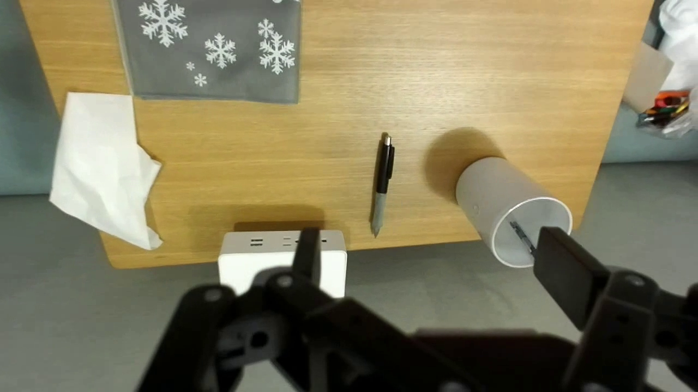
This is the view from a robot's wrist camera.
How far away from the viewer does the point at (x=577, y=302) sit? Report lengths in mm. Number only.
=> 131
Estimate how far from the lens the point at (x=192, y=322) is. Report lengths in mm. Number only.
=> 96
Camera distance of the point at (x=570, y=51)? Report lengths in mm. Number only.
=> 458
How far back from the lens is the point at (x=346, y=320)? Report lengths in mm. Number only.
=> 91
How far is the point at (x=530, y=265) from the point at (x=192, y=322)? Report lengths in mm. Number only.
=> 433
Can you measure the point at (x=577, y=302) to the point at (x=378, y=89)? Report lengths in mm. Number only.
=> 354
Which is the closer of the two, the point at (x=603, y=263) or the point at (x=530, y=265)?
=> point at (x=530, y=265)
